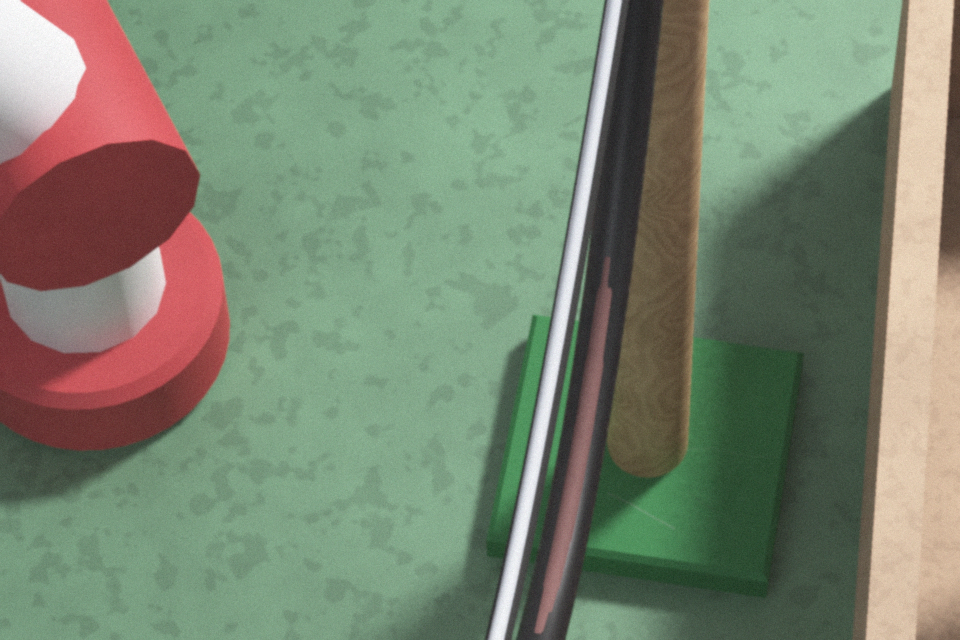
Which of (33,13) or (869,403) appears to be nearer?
(33,13)

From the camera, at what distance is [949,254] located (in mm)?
1212

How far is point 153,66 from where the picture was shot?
126.6 cm

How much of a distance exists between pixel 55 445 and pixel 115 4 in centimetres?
18.7

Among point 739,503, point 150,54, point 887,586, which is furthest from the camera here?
point 150,54

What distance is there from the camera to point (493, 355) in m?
1.198

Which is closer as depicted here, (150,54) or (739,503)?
(739,503)

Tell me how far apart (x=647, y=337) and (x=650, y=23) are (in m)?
0.206

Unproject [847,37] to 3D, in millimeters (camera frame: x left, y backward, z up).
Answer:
(-131, -1265, 101)

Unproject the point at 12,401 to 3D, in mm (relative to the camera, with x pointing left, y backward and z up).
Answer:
(154, -1163, -27)

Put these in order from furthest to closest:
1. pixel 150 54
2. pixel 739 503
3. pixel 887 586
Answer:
pixel 150 54, pixel 739 503, pixel 887 586

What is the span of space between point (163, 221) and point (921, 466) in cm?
24.7

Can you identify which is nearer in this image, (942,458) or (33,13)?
(33,13)

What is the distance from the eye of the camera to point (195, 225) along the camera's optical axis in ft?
3.902

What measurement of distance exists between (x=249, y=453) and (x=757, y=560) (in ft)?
0.573

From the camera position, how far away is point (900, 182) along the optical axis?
108.7cm

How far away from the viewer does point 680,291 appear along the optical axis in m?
1.063

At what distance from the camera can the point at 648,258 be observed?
3.422 feet

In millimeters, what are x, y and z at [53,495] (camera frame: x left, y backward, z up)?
(142, -1174, -58)

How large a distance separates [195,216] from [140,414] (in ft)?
0.310

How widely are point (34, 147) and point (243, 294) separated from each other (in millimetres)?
173

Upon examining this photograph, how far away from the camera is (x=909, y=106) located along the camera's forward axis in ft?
3.615

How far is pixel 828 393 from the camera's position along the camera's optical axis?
3.895 feet
